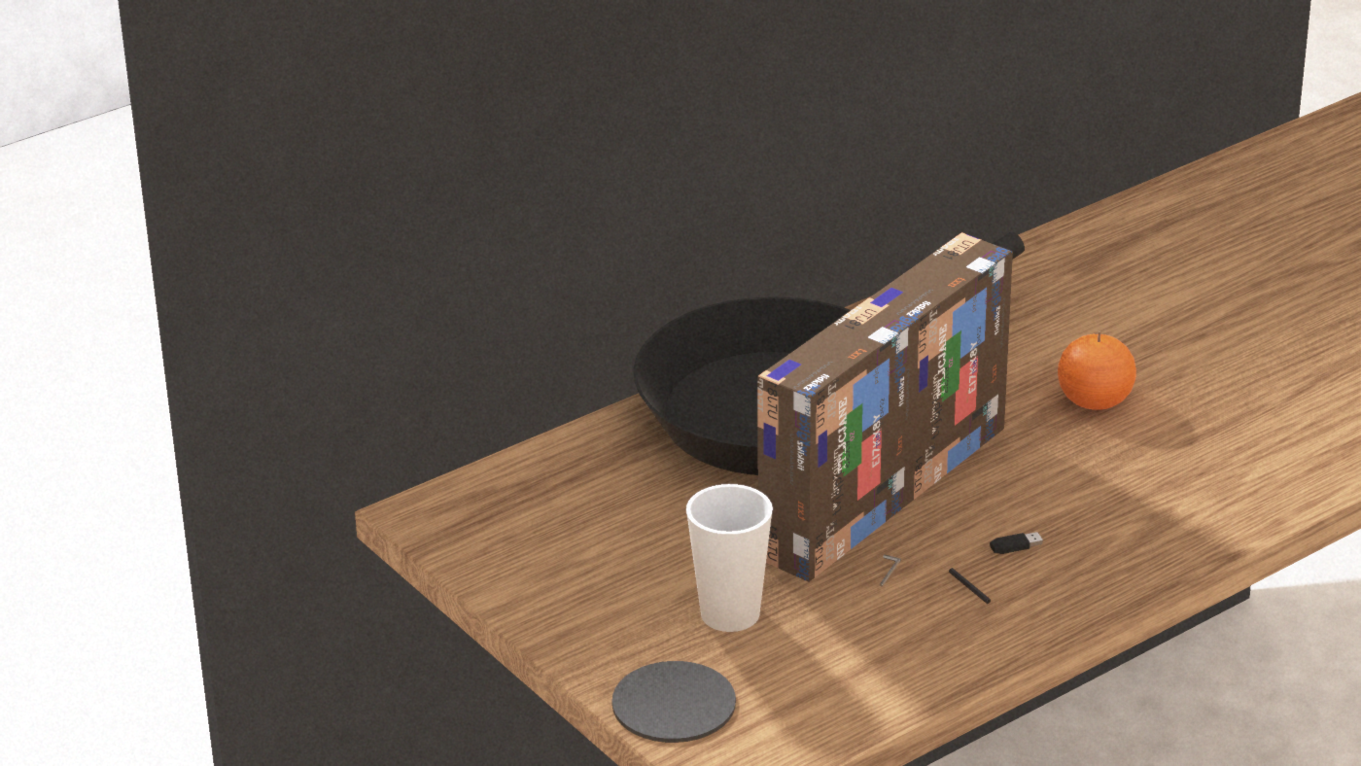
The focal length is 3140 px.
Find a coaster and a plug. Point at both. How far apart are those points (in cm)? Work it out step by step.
Coaster: at (674, 701), depth ≈ 238.8 cm
Plug: at (1015, 542), depth ≈ 254.7 cm
Difference in the image plane ≈ 29.8 cm
Depth difference = 254.7 - 238.8 = 15.9 cm
Distance = √(difference in the image plane² + depth difference²) = √(29.8² + 15.9²) = 33.8 cm
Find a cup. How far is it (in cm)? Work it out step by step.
Location: (729, 553)
Opposite edges: (729, 484), (729, 631)
Size in the image = 631 - 484 = 147 px
Actual size ≈ 11.5 cm
Distance = focal length · actual size / size in the image = 3140 · 11.5 / 147 = 245.6 cm
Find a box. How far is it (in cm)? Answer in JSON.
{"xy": [884, 403], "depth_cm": 251.7}
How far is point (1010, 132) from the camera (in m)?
3.357
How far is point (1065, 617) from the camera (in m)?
2.474
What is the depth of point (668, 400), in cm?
273.7
